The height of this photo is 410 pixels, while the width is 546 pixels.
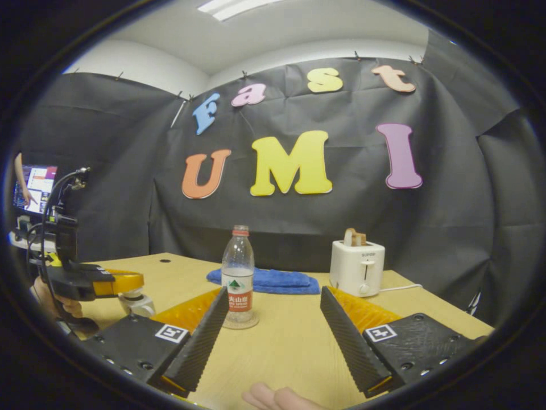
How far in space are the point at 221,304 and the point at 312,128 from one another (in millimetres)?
828

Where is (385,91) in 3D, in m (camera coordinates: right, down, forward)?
(0.569, -0.662, 0.619)

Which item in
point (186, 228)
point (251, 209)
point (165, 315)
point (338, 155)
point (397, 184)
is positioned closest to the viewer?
point (165, 315)

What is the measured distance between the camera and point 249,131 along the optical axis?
0.904 metres

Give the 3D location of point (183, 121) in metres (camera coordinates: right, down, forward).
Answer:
(-0.730, -0.783, 1.220)

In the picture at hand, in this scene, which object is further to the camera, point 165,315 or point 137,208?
point 137,208

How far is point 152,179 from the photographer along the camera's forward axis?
3.763ft

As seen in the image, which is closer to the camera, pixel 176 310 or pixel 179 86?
pixel 176 310

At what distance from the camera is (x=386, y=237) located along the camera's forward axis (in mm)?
569

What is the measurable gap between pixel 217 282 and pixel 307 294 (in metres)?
0.291

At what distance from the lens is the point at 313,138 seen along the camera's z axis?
0.739m

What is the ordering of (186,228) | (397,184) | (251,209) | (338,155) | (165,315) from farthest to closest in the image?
(186,228), (251,209), (338,155), (397,184), (165,315)

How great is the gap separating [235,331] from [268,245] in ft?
1.604

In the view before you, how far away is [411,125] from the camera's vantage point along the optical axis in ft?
1.764

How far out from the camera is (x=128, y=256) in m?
0.922

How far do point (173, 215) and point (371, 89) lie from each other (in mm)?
1388

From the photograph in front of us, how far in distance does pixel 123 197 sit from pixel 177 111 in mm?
1003

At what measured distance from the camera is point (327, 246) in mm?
650

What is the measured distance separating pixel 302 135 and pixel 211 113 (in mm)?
762

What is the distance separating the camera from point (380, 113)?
624 mm

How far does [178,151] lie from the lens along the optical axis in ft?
3.717

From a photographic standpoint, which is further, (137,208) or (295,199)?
(137,208)

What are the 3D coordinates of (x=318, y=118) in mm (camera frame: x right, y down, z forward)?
(211, -464, 757)
